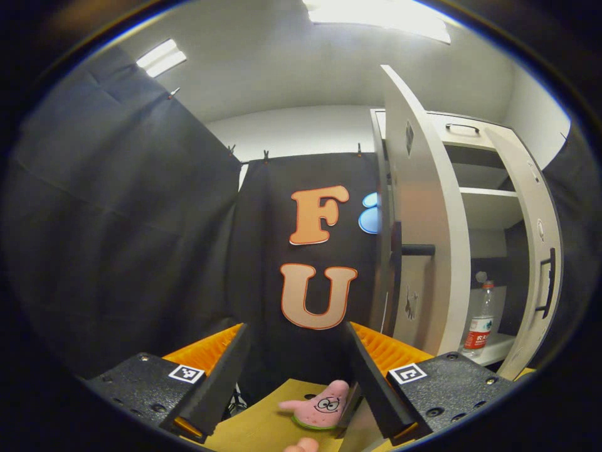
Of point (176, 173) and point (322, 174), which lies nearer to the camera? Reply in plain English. Point (176, 173) is nearer.
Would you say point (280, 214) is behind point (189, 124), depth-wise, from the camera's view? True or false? true
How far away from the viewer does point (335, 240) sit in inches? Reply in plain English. I'd estimate 34.2in.
